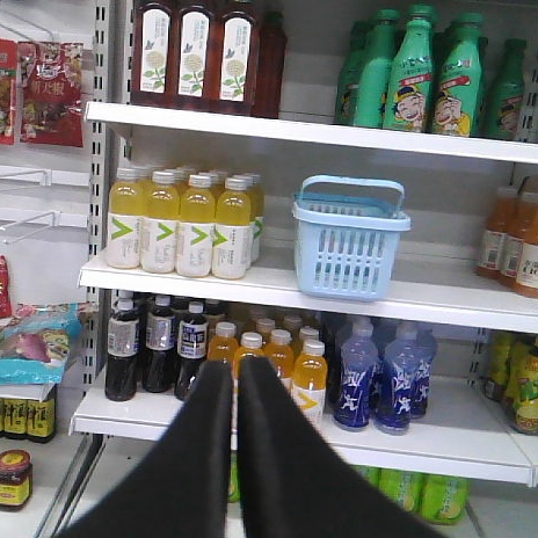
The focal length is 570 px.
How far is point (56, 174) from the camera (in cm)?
130.5
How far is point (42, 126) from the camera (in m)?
1.26
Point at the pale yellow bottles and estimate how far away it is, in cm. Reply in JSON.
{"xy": [183, 227], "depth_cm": 101.1}
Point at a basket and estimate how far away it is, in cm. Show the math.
Position in the image: (346, 260)
Edges: (297, 234), (399, 242)
Size in pixels = sqrt((399 - 297)^2 + (242 - 234)^2) = 102 px
Actual size ≈ 16.9 cm
Depth = focal length * actual size / size in pixels = 570 * 16.9 / 102 = 94.4 cm
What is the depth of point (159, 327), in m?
1.18
